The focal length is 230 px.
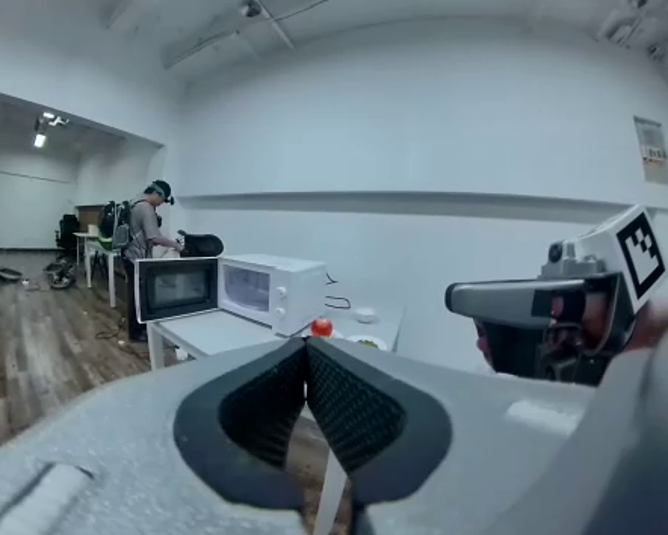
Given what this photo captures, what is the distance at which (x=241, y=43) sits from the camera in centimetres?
151.3

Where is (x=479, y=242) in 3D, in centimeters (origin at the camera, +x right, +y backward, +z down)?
(109.7, -158.7, -15.4)

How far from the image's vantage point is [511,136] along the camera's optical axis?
4.222 feet

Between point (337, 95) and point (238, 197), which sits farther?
point (238, 197)

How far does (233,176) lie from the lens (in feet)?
6.786

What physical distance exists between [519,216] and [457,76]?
1.185 metres

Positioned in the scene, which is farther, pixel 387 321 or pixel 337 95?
pixel 337 95

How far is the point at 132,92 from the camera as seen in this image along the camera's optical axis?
1.525 meters

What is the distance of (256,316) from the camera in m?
0.928

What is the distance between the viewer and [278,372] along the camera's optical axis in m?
0.095

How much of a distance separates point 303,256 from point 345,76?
167.4 cm

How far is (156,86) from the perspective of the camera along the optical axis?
1765 mm

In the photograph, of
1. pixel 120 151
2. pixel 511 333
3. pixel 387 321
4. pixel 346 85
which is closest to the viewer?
pixel 511 333

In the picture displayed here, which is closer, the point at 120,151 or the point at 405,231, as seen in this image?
the point at 405,231

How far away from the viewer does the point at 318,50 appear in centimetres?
159.4

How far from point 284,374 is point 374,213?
180.1 centimetres

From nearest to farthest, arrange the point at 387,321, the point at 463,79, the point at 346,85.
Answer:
the point at 387,321, the point at 463,79, the point at 346,85

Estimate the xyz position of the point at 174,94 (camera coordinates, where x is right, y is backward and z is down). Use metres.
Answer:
(-2.091, -2.033, -2.228)

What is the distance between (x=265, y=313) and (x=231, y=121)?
7.271 feet

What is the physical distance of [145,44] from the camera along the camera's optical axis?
1.357m

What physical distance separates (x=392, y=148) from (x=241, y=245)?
5.694 feet

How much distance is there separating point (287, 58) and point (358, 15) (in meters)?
0.830

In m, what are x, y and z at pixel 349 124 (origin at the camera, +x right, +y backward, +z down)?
(0.152, -1.633, -1.152)
